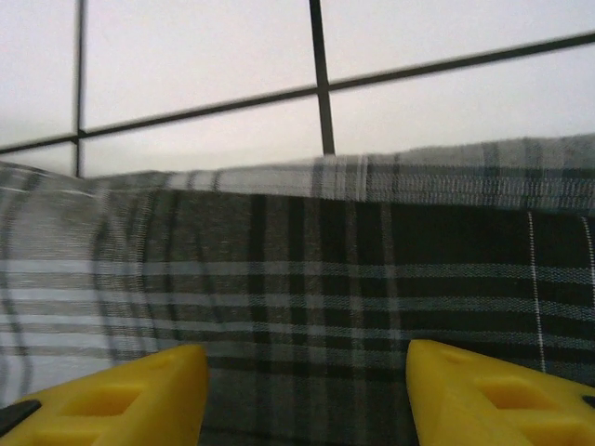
### What's the camera depth reading for the point at (25, 110)?
0.154 meters

### How much is the distance from the point at (385, 365) to the point at (25, 110)?
0.173 meters

### Let me know the depth of the point at (385, 365).
0.091 meters

### From the camera, how far is the point at (251, 366)?
0.098 meters

### Next, the distance between the point at (433, 64) and the point at (546, 234).
0.064 meters

### How far away from the viewer does the point at (88, 104) sit?
0.147 meters

### Work out how far the point at (251, 366) is from the point at (311, 168).
0.057 meters

### Camera-wise, the point at (311, 168) or the point at (546, 234), which is closer?
The point at (546, 234)

